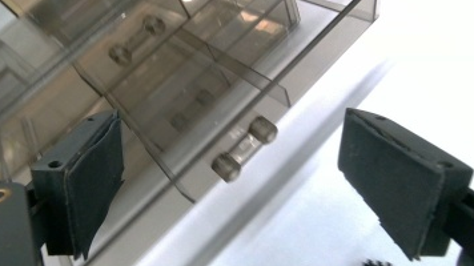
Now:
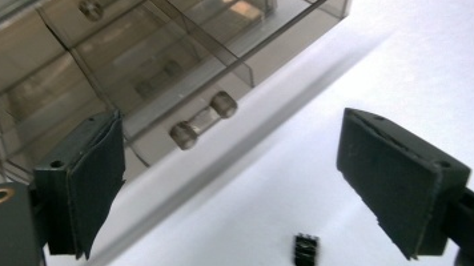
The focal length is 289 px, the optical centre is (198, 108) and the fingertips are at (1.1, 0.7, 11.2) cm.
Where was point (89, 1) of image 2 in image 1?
[118, 48]
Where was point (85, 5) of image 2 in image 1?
[114, 52]
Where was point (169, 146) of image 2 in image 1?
[213, 180]
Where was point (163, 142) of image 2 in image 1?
[206, 176]
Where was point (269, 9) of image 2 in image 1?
[293, 23]
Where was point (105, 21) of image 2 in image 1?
[135, 63]
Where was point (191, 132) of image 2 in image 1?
[233, 163]
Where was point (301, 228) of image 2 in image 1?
[368, 254]
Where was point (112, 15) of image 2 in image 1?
[140, 55]
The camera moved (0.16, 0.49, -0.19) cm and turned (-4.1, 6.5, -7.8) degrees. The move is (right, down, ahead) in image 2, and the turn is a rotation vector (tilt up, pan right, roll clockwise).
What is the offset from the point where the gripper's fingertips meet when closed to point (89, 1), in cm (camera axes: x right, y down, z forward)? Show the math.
Same point in image 1: (118, 48)
Lens distortion: small
Corrected for the turn = (118, 48) rotated by (4.1, -6.5, 7.8) degrees = (91, 10)
Disparity in y = 10 - 1 = 9 px, too small to triangulate
Estimated depth ≈ 15.0 cm
Right of the camera = (x - centre x) * depth / focal length = (89 - 198) * 15.0 / 289 = -5.7 cm
Down from the camera = (y - centre y) * depth / focal length = (1 - 108) * 15.0 / 289 = -5.6 cm
Offset = (right, down, depth) - fingertips = (-5.7, -5.6, 15.0) - (1.1, 0.7, 11.2) = (-6.8, -6.3, 3.8) cm
Between the fingers? no
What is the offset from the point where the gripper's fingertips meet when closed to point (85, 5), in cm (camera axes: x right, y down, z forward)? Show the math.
Same point in image 1: (114, 52)
Lens distortion: small
Corrected for the turn = (114, 52) rotated by (4.1, -6.5, 7.8) degrees = (86, 14)
Disparity in y = 14 - 5 = 9 px, too small to triangulate
Estimated depth ≈ 14.9 cm
Right of the camera = (x - centre x) * depth / focal length = (85 - 198) * 14.9 / 289 = -5.8 cm
Down from the camera = (y - centre y) * depth / focal length = (5 - 108) * 14.9 / 289 = -5.3 cm
Offset = (right, down, depth) - fingertips = (-5.8, -5.3, 14.9) - (1.1, 0.7, 11.2) = (-6.9, -6.0, 3.7) cm
Between the fingers? no
